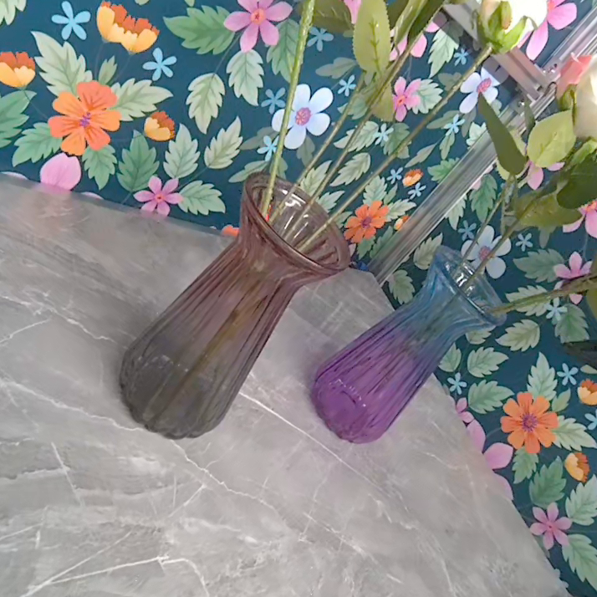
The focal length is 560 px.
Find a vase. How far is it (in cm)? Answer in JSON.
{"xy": [186, 363], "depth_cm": 45.6}
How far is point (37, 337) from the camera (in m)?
0.474
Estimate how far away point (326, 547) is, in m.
0.534
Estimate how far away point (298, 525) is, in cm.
53.0
